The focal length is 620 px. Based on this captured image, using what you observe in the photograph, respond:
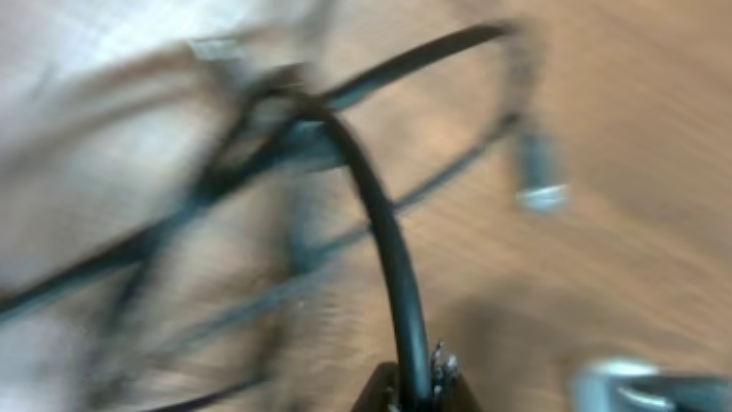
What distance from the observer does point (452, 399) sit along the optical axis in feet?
0.26

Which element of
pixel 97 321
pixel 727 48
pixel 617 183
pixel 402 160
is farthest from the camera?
pixel 727 48

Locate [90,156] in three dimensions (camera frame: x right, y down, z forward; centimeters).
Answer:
(-8.5, -1.6, 20.0)

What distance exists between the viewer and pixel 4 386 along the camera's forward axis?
0.20 meters

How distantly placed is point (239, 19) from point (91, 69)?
0.163ft

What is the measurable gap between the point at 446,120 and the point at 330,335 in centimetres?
10.3

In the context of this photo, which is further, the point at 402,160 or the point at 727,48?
the point at 727,48

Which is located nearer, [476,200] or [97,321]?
[97,321]

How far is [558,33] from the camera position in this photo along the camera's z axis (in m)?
0.29

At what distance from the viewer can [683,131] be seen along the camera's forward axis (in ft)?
1.17

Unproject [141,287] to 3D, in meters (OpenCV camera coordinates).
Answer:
(-0.075, 0.027, 0.216)

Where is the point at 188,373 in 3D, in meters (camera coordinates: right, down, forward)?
(-0.063, 0.060, 0.231)

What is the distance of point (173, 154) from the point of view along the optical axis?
0.697ft

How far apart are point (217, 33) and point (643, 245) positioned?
275 millimetres

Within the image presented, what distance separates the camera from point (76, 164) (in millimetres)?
199

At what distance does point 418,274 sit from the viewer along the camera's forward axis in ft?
0.90

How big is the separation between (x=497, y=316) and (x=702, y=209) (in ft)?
0.59

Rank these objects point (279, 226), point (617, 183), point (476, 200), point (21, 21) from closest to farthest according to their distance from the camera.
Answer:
point (21, 21) < point (279, 226) < point (476, 200) < point (617, 183)

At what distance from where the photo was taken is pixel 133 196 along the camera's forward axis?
20.9 cm

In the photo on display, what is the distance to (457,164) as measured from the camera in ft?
0.90

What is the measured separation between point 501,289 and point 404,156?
0.09 m

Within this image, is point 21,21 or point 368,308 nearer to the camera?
point 21,21

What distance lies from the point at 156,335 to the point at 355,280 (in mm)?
78
